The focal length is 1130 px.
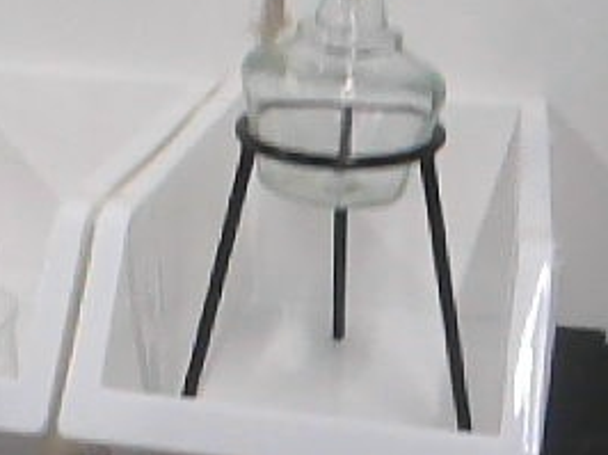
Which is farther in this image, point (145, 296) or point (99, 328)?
point (145, 296)

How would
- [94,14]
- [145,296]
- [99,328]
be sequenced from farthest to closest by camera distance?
[94,14], [145,296], [99,328]

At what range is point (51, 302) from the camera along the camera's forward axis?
0.384m

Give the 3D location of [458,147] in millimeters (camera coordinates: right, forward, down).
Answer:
(74, 545, -39)

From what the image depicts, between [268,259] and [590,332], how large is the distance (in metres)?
0.167

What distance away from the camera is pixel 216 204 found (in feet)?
1.611

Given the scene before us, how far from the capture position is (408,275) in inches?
22.16

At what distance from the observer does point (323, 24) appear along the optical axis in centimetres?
41.9

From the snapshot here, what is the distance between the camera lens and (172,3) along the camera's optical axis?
55.7cm

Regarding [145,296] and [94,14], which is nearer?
[145,296]

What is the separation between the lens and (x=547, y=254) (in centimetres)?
36.9

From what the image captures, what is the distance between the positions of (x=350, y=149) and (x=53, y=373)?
13.0cm

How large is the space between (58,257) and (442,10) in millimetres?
238

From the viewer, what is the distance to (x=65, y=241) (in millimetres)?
391

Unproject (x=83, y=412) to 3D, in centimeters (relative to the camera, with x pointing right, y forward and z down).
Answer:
(-7.2, 36.9, 6.1)

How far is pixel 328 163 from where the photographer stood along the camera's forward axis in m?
0.405

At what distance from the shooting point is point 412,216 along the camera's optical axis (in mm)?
554

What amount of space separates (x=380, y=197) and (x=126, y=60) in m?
0.207

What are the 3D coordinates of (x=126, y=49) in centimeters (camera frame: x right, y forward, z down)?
(-9.0, 57.0, -9.1)

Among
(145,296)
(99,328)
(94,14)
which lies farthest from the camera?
(94,14)

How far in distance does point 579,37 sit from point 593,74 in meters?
0.019

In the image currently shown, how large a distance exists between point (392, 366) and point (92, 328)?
0.186m
